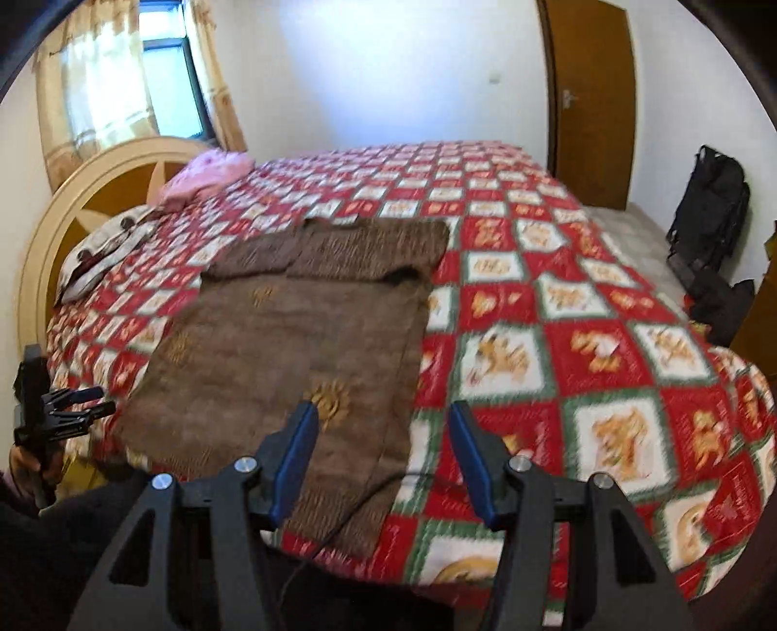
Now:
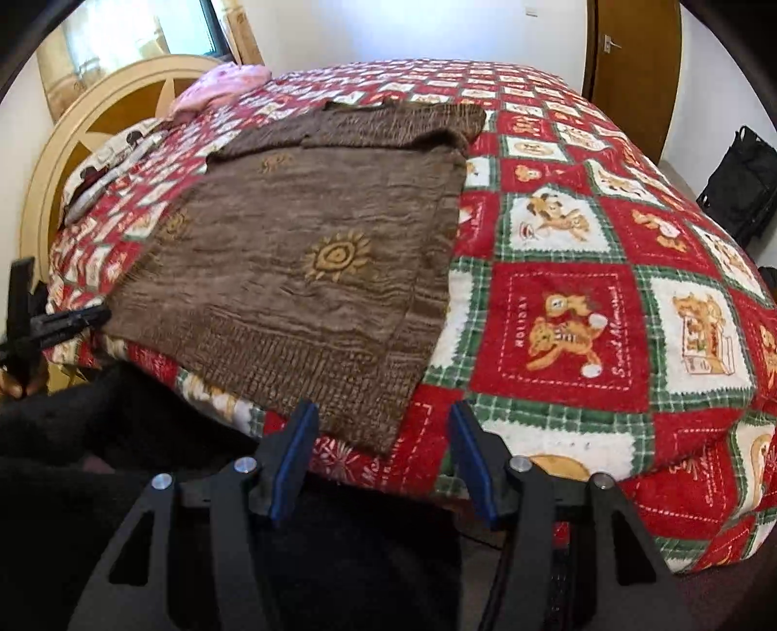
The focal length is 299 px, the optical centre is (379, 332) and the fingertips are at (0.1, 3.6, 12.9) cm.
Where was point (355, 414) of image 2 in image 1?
[347, 536]
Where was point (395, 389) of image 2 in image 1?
[372, 518]
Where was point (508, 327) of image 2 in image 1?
[452, 469]
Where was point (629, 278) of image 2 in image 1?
[555, 415]
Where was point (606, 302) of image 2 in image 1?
[532, 439]
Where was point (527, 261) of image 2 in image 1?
[472, 409]
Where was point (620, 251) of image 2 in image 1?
[552, 386]
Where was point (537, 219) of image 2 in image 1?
[485, 364]
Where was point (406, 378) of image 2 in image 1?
[380, 510]
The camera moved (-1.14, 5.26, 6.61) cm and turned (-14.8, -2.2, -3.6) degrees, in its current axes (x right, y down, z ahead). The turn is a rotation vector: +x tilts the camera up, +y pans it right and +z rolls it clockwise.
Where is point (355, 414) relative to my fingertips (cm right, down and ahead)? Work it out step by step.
Match in image 1: (347, 536)
Lens distortion: too large to triangulate
Depth by eye ≈ 14.4 cm
Right of the camera ≈ -1.2 cm
Down from the camera ≈ 4.1 cm
From the fingertips = (right, down, depth) − fingertips = (-1.2, 4.1, 14.4) − (0.1, 3.6, 12.9) = (-1.3, 0.5, 1.5) cm
Would closing now pinch that exact spot? maybe
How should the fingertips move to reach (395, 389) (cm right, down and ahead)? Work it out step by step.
Match in image 1: (372, 518)
Lens distortion: too large to triangulate
Depth by eye ≈ 14.6 cm
Right of the camera = (x − centre x) × depth / focal length = (395 − 379) × 14.6 / 299 = 0.8 cm
Down from the camera = (y − centre y) × depth / focal length = (389 − 332) × 14.6 / 299 = 2.8 cm
From the fingertips = (right, down, depth) − fingertips = (0.8, 2.8, 14.6) − (0.1, 3.6, 12.9) = (0.7, -0.8, 1.7) cm
Would closing now pinch that exact spot? no
